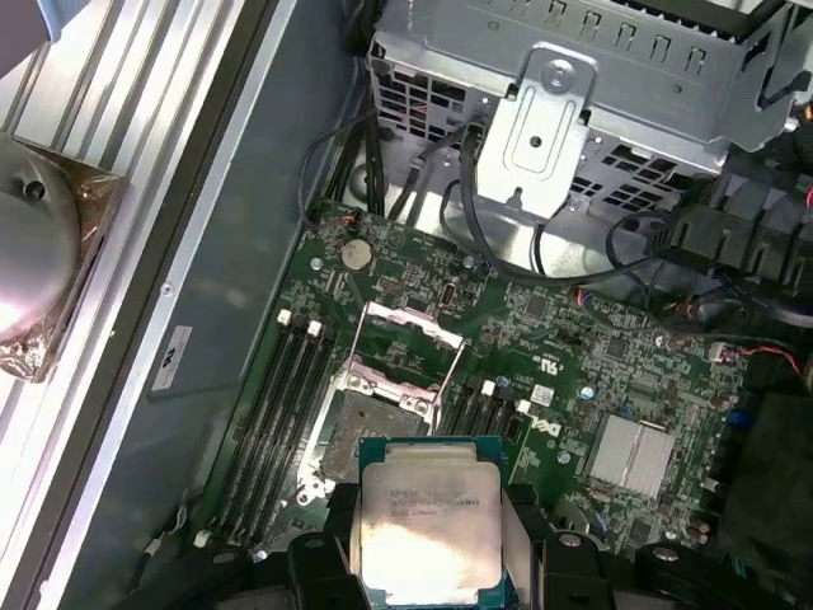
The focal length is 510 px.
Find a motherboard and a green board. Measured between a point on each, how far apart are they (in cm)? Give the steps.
Motherboard: pixel (607, 416), depth ≈ 31.7 cm
Green board: pixel (529, 336), depth ≈ 33.0 cm
Gap across the image ≈ 6.8 cm
Depth gap = 33.0 - 31.7 = 1.3 cm
Distance = √(gap across the image² + depth gap²) = √(6.8² + 1.3²) = 6.9 cm
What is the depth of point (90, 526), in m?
0.18
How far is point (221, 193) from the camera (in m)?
0.19
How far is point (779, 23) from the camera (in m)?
0.23
